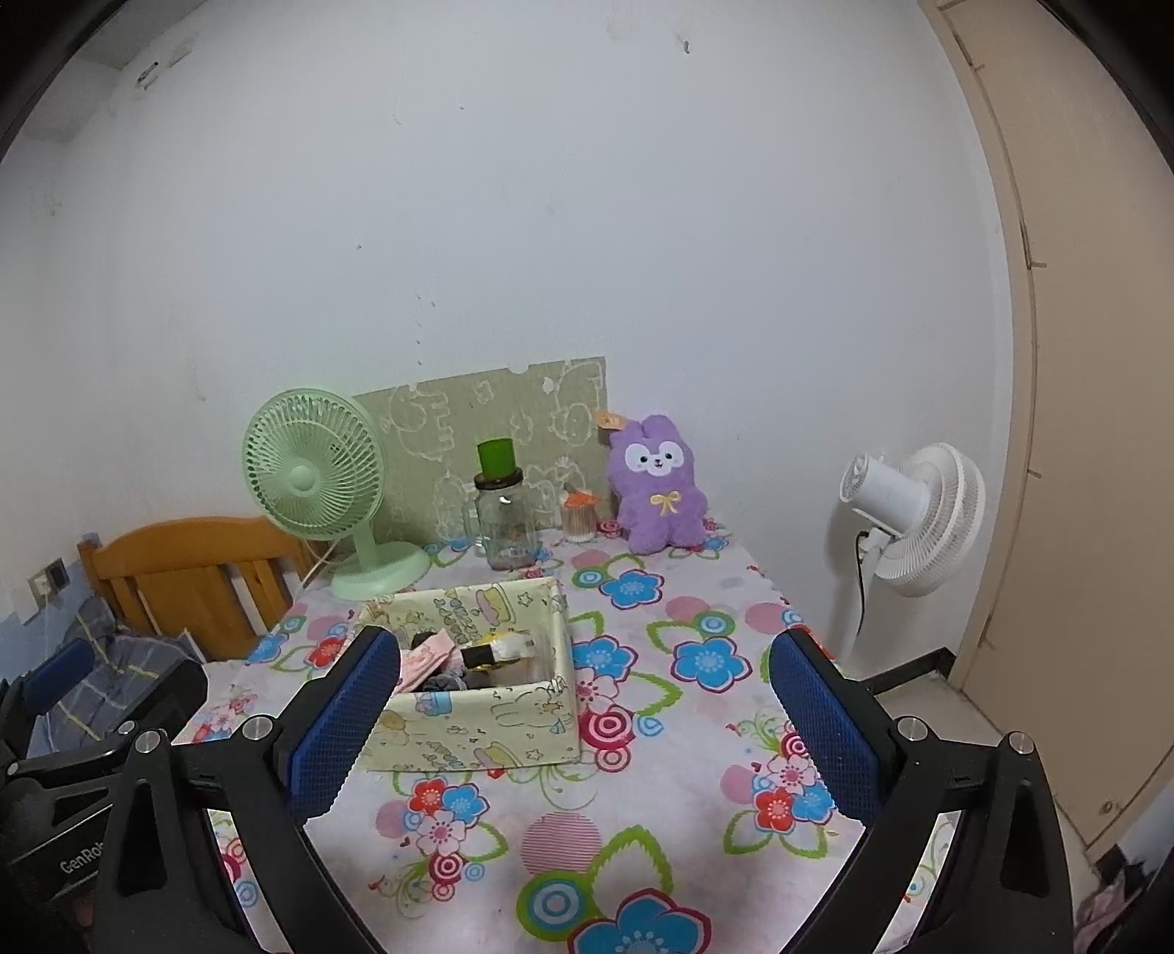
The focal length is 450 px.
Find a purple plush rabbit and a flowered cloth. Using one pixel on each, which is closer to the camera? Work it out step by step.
Purple plush rabbit: pixel (650, 465), depth ≈ 66.3 cm
Flowered cloth: pixel (695, 829), depth ≈ 24.9 cm
Compare the depths: 24.9 < 66.3
Closer: flowered cloth
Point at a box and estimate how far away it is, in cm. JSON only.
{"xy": [507, 726], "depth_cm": 29.6}
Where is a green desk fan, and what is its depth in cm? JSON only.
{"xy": [315, 468], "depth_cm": 49.3}
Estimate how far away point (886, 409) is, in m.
0.77
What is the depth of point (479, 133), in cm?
54.6
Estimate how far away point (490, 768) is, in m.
0.31
